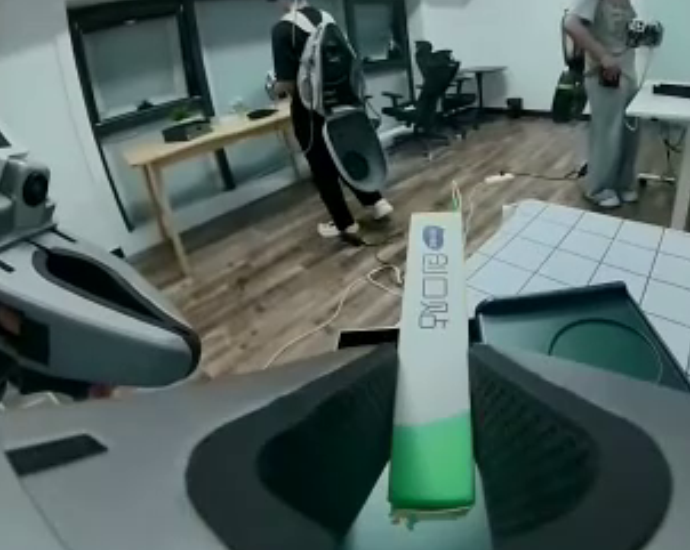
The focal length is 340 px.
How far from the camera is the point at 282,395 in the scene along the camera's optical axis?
0.258 feet

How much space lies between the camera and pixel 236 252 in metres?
2.346

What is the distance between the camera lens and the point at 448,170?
9.249ft

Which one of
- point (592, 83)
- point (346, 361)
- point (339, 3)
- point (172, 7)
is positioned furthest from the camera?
point (339, 3)

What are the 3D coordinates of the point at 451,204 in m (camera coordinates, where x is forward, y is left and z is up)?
(2.277, -0.724, 0.473)

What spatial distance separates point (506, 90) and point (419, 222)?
4.817 metres

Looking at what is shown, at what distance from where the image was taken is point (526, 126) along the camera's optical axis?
11.491ft

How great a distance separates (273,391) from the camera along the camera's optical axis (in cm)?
8.0

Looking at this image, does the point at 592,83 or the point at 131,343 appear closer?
the point at 131,343

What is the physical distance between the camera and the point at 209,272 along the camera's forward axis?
219.0 cm

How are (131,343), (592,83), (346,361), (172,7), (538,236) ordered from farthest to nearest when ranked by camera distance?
(172,7), (592,83), (538,236), (131,343), (346,361)

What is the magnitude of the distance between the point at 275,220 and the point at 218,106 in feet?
3.885

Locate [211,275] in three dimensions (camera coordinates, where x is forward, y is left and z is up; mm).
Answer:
(2172, 812, -19)

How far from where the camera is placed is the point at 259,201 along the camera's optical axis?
3033mm

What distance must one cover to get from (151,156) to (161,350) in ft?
6.788

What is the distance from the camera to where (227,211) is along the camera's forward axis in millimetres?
3010

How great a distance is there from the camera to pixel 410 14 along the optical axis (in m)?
3.434

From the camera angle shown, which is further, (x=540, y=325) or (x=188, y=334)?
(x=540, y=325)

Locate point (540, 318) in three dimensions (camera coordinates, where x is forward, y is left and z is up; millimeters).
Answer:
(265, -159, -43)

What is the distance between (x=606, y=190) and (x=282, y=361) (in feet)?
6.832

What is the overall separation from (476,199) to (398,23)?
2.875 meters

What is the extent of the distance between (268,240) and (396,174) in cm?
129.7

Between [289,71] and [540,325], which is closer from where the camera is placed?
[540,325]
